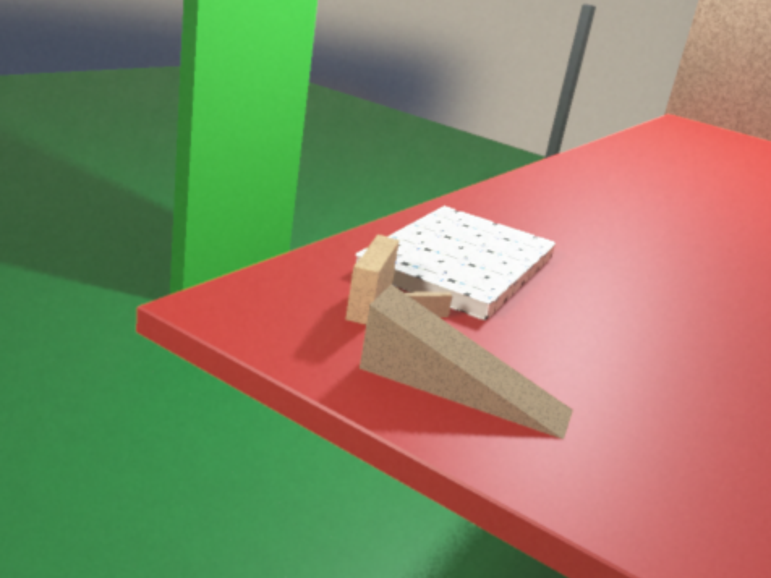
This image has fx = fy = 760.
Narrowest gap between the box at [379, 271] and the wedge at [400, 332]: 36 millimeters
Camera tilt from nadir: 64°
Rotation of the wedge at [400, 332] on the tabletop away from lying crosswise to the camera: 22°
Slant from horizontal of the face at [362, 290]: 90°
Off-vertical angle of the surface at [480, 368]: 71°
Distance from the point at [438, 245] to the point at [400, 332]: 286 millimeters
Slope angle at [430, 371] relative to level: 90°
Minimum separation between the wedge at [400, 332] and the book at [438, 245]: 115 millimeters
